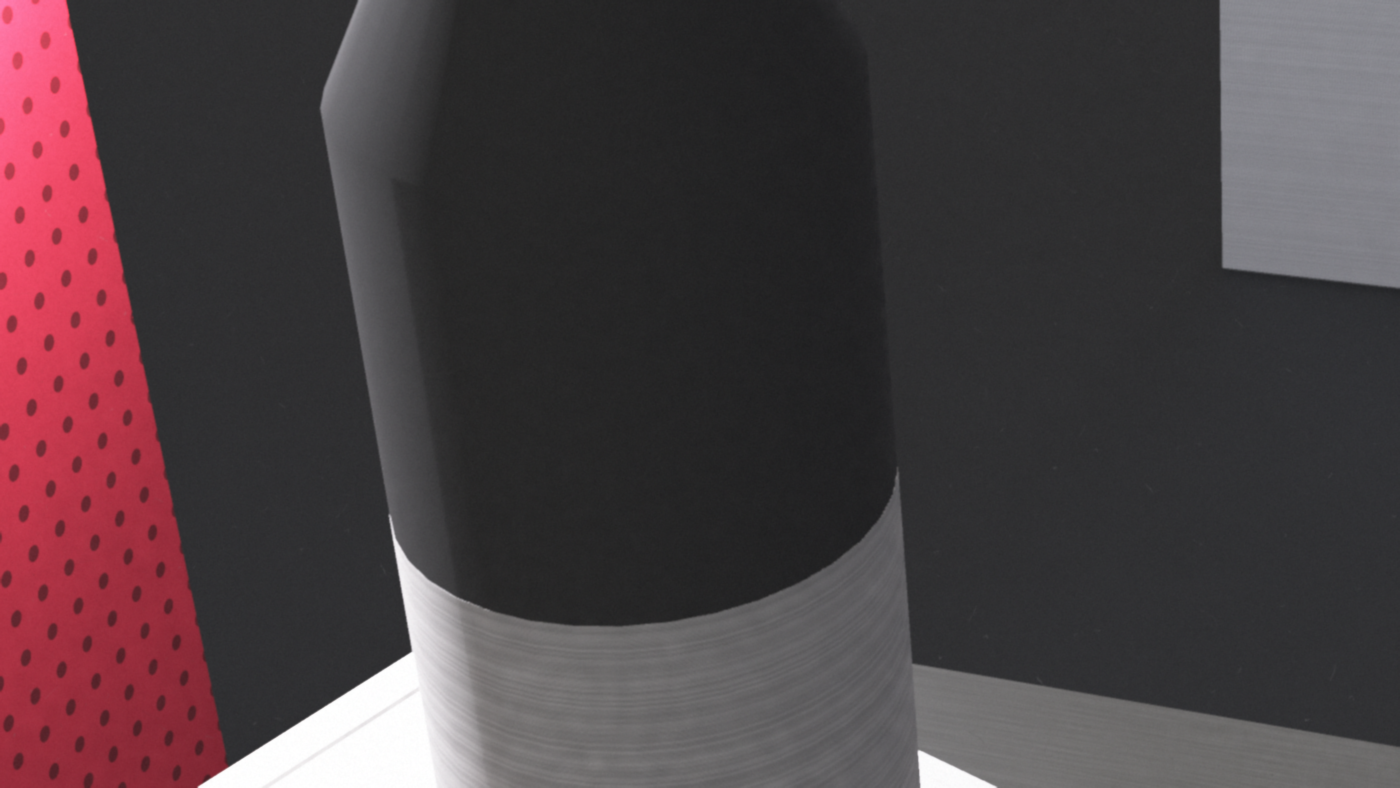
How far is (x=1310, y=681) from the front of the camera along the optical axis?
9.089 ft

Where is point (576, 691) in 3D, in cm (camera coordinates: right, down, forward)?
(-2.0, 4.9, 50.5)

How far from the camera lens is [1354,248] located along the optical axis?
3.361 m

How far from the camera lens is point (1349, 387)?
3200mm

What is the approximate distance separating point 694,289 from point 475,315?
34mm

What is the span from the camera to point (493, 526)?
0.494m

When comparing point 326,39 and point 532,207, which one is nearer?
point 532,207

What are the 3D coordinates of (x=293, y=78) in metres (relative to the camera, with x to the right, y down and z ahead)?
(-0.544, -0.422, 4.140)

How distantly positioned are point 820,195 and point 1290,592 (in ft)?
8.147

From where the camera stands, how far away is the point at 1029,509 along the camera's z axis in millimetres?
3058

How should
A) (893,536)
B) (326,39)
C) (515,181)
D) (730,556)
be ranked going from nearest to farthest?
(515,181) < (730,556) < (893,536) < (326,39)

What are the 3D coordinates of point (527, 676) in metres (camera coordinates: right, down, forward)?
(-0.028, 0.046, 0.508)

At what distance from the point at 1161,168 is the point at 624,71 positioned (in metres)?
3.269

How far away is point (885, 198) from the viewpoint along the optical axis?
12.044 ft

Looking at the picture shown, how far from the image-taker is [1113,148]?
3.729 meters

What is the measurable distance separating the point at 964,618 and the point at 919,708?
1481 mm

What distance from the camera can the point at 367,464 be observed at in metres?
3.252

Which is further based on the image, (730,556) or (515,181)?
(730,556)

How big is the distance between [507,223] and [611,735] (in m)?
0.095

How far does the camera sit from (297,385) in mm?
3413

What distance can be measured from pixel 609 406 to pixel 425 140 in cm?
5.0

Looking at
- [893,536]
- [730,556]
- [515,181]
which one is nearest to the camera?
[515,181]
